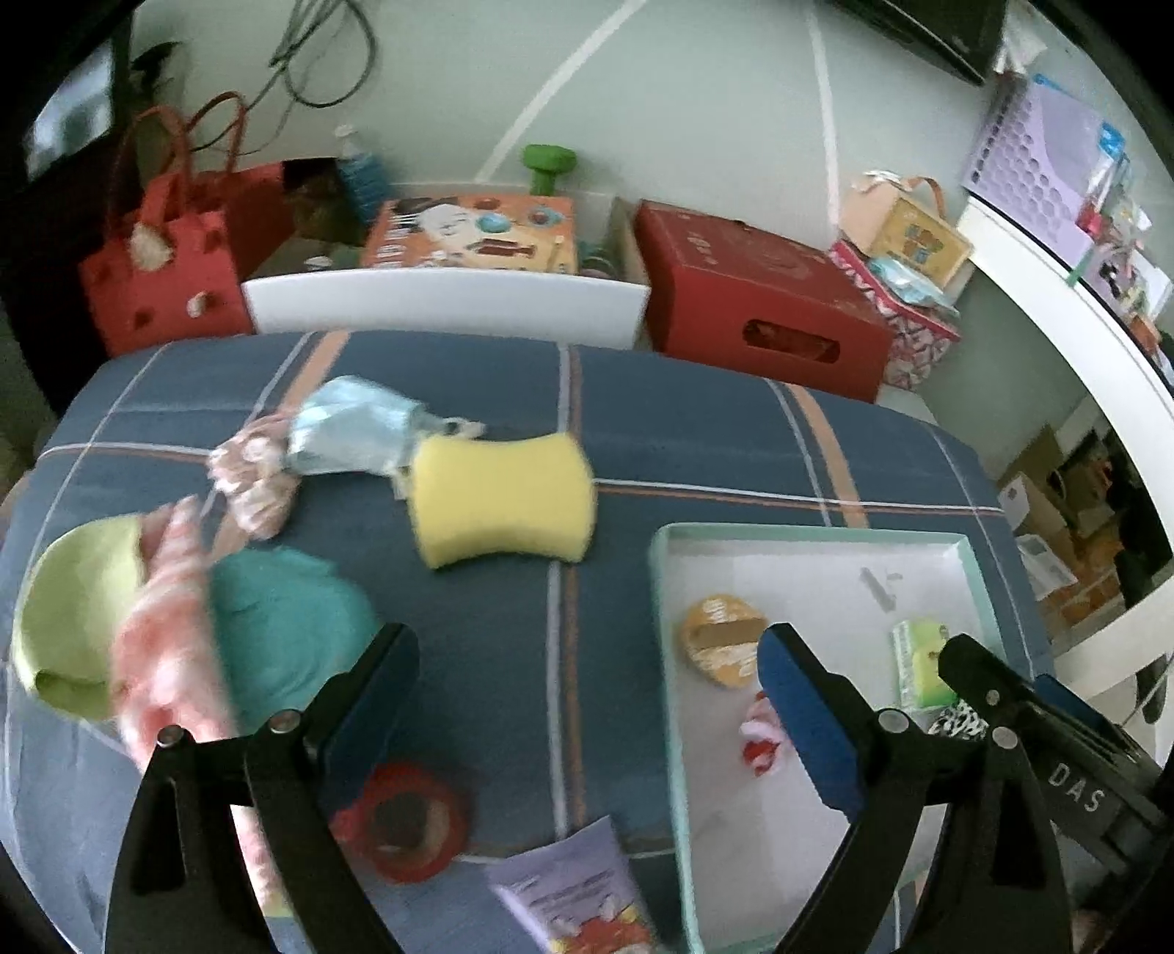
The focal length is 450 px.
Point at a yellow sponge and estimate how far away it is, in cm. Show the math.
Pixel: (478, 494)
Opposite edges: (410, 502), (595, 498)
Apparent size = sqrt((595 - 410)^2 + (502 - 498)^2) = 185 px
True size: about 9.7 cm
Distance from the camera = focal length * true size / apparent size = 450 * 9.7 / 185 = 23.6 cm
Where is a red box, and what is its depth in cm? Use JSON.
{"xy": [748, 299], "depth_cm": 43.6}
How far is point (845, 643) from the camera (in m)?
0.243
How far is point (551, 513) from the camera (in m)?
0.230
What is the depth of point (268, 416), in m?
0.263
